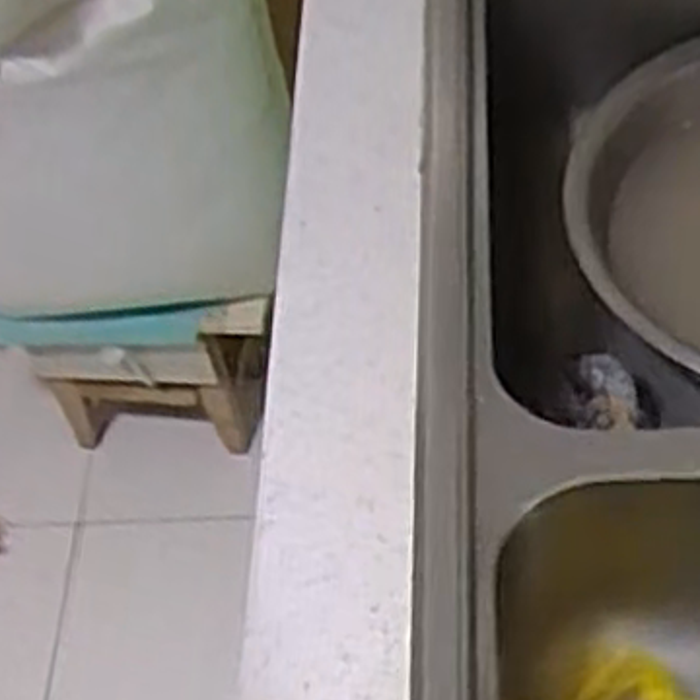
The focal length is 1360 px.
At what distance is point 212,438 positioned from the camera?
1644 millimetres

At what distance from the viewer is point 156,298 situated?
1371mm

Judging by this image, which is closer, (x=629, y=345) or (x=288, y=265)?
(x=288, y=265)

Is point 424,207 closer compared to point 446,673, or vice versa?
point 446,673

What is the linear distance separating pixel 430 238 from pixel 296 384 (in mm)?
116

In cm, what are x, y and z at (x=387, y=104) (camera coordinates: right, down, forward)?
(2.2, -14.2, 80.7)

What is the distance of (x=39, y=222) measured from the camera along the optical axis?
1334 millimetres

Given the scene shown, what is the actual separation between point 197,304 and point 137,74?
0.257 metres

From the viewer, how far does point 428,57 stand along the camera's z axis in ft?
2.750

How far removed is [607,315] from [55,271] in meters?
0.715

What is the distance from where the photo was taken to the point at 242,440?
162.4 cm

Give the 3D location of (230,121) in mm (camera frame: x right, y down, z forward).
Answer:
(-104, -198, 1212)

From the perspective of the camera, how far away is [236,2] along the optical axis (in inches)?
46.49

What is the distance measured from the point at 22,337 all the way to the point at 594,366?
794 mm

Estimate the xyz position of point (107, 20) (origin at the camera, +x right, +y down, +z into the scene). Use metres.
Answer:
(-0.205, -0.278, 1.188)

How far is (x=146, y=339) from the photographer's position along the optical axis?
1.426 meters

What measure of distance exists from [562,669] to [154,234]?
749mm

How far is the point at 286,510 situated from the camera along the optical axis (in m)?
0.629

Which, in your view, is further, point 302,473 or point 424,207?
point 424,207

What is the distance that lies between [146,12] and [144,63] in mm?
43

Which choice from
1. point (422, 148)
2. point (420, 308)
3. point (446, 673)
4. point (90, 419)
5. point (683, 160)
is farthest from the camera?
point (90, 419)

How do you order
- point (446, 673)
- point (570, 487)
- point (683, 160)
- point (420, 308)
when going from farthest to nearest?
1. point (683, 160)
2. point (420, 308)
3. point (570, 487)
4. point (446, 673)

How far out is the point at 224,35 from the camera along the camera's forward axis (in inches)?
46.61
